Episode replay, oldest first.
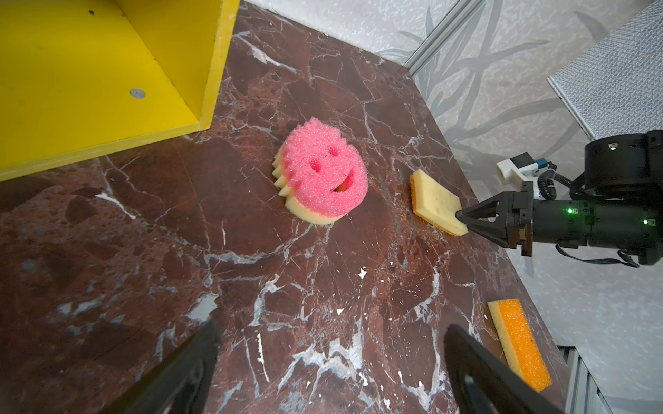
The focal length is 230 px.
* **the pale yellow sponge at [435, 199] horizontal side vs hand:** right
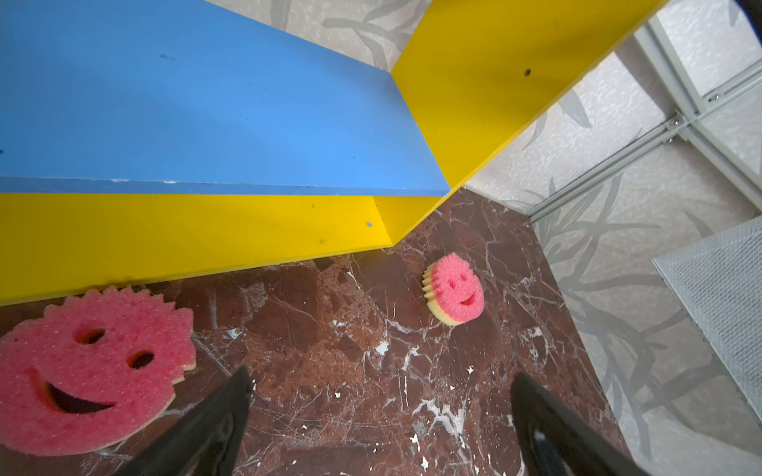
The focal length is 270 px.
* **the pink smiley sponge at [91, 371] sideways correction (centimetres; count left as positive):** 19.1
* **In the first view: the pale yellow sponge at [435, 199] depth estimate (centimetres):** 37.2
